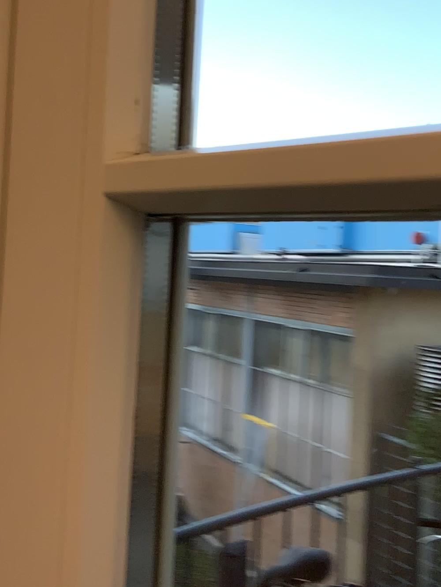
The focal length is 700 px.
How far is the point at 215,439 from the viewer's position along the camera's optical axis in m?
0.82

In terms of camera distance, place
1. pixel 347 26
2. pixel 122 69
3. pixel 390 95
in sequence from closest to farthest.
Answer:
pixel 122 69 → pixel 347 26 → pixel 390 95

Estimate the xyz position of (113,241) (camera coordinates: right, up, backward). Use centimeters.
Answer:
(-5, 3, -36)

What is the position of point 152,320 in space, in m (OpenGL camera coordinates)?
(-0.04, -0.01, -0.38)

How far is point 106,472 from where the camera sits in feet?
1.18

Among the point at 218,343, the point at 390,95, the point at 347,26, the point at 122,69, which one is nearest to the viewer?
the point at 122,69

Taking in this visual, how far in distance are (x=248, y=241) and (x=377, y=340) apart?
421 mm

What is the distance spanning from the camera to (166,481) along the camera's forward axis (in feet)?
1.30

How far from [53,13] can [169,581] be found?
1.07ft

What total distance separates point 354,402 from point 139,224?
840 millimetres

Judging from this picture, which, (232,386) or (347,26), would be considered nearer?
(232,386)

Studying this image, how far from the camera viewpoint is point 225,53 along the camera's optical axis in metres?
0.81

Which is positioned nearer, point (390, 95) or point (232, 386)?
point (232, 386)

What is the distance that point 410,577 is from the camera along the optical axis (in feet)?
4.29

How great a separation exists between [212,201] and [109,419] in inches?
5.0

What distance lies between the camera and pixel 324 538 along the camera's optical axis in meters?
1.09

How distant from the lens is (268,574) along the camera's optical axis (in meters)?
0.92

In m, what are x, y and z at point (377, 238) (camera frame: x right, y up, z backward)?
(0.27, 0.10, -1.22)

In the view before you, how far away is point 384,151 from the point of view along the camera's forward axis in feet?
0.84

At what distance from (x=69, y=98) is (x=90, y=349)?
0.13m

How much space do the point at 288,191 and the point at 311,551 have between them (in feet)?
2.74

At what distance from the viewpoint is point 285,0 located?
0.89 meters
